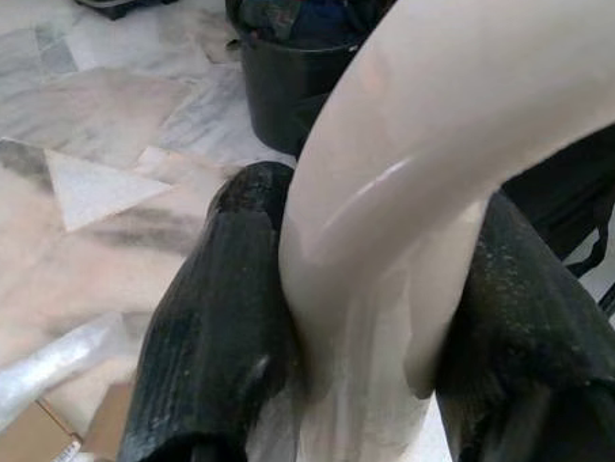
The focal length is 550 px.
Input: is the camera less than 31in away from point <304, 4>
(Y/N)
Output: N
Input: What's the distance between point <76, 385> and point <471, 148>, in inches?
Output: approx. 33.9in
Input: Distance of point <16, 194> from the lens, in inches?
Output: approx. 41.7in
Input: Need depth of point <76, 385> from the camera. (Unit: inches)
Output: approx. 32.3in
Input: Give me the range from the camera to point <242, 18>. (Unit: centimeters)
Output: approx. 99.8cm
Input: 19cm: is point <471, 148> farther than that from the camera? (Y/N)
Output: N
